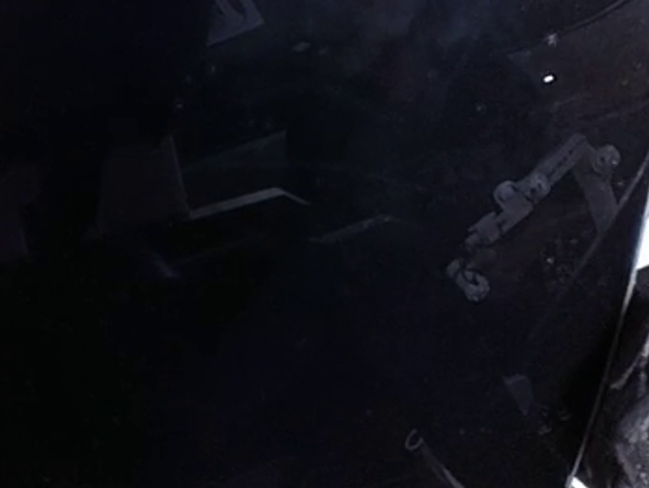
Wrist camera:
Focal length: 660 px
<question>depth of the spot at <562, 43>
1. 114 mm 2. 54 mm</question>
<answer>2</answer>
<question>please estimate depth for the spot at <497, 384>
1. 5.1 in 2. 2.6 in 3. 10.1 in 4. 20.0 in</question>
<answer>2</answer>
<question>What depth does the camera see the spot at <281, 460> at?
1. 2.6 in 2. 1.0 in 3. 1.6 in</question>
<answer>1</answer>
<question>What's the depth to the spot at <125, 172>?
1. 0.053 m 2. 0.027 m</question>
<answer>1</answer>
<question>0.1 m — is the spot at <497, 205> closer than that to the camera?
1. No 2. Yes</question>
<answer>2</answer>
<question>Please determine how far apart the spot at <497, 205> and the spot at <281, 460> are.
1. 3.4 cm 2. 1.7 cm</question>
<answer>1</answer>
